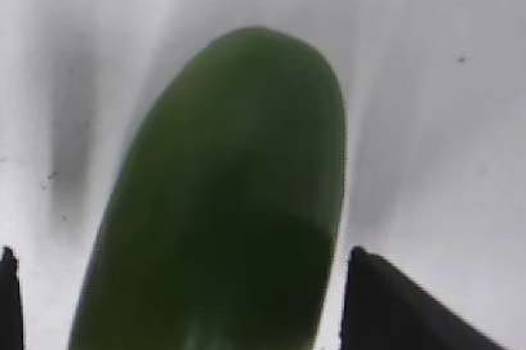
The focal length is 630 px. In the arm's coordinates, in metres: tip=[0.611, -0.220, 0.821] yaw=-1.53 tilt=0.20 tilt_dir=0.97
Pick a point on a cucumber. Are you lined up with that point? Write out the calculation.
Cucumber: at (204, 295)
Going straight down, the gripper lands at: (181, 300)
Offset right in the image ≈ 0.005 m
Offset up in the image ≈ 0.004 m
Image right, in the arm's axes = (cos(yaw), sin(yaw)) = (cos(-1.53), sin(-1.53)) = (0.041, -0.999)
Image up, in the arm's axes = (-sin(yaw), cos(yaw)) = (0.999, 0.041)
Move = offset right · image right + offset up · image up = 0.005 · (0.041, -0.999) + 0.004 · (0.999, 0.041) = (0.004, -0.005) m
Goal = tip + move = (0.611, -0.220) + (0.004, -0.005) = (0.615, -0.225) m
Distance to move = √(0.004² + (-0.005)²) = 0.006 m
Lined up (within 0.02 m)? 0.006 < 0.02, so yes
